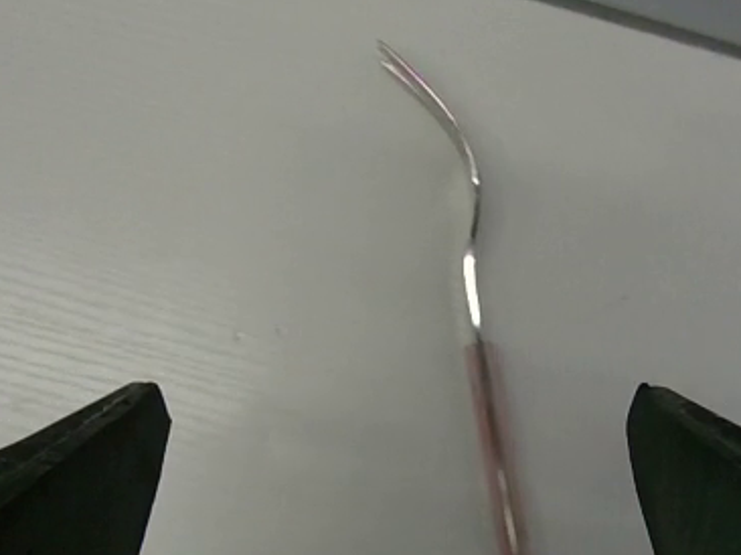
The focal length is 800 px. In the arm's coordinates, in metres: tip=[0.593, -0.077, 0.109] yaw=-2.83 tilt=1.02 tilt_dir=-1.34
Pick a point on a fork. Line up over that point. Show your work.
Fork: at (472, 314)
Where the gripper would land: (353, 409)
Gap right in the picture ≈ 0.039 m
Gap up in the picture ≈ 0.030 m
Picture right, in the arm's axes = (cos(yaw), sin(yaw)) = (cos(-2.83), sin(-2.83)) = (-0.952, -0.307)
Picture up, in the arm's axes = (-sin(yaw), cos(yaw)) = (0.307, -0.952)
Move = gap right × picture right + gap up × picture up = 0.039 × (-0.952, -0.307) + 0.030 × (0.307, -0.952) = (-0.028, -0.041) m
Target = tip + move = (0.593, -0.077) + (-0.028, -0.041) = (0.565, -0.118) m
Distance to move = √((-0.028)² + (-0.041)²) = 0.050 m
Lined up before the move (within 0.02 m)? 0.050 ≥ 0.02, so no
